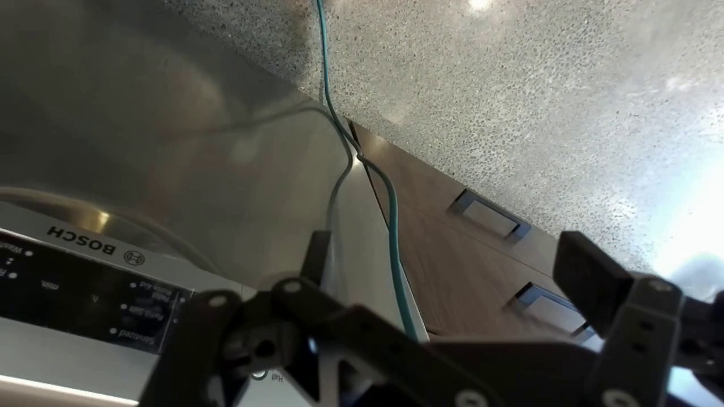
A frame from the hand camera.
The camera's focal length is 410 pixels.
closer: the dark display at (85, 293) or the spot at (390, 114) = The dark display at (85, 293).
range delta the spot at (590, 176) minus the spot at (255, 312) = 109.7 centimetres.
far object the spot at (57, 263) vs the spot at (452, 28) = The spot at (452, 28).
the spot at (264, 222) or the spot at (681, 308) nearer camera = The spot at (681, 308).
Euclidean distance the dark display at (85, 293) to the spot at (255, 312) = 16.3 centimetres.
